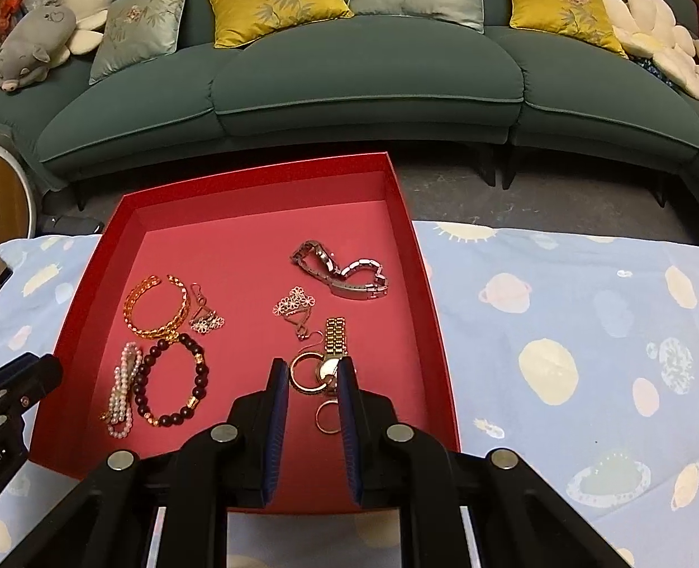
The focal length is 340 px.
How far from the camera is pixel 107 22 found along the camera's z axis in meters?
0.784

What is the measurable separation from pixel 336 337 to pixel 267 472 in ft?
0.449

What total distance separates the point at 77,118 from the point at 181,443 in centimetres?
103.7

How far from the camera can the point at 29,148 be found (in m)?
0.703

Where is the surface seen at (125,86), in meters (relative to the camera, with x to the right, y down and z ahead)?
(-0.625, -0.572, 0.708)

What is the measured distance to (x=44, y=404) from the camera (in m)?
0.143

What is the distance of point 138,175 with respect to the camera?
3.565 feet

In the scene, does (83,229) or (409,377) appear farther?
(83,229)

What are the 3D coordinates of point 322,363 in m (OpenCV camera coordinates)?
(-0.016, 0.046, 0.198)

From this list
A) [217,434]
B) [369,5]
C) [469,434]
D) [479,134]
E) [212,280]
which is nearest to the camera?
[217,434]

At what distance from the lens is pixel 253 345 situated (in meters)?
0.220

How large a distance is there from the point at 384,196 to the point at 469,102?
20.12 inches

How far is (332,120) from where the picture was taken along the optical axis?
0.684 meters

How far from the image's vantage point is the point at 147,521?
0.185ft

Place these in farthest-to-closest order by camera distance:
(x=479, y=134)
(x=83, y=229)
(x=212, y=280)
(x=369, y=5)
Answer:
(x=83, y=229) > (x=369, y=5) > (x=479, y=134) > (x=212, y=280)

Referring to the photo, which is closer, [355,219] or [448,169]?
[355,219]

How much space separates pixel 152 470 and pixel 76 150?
106.9cm

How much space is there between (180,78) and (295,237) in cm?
72.7

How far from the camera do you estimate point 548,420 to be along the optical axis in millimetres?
174

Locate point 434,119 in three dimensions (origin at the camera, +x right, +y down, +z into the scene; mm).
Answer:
(192, -353, 674)

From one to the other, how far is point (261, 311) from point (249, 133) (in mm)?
649

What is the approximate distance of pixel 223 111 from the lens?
67.7 centimetres

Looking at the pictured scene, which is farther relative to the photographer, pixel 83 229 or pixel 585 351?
pixel 83 229
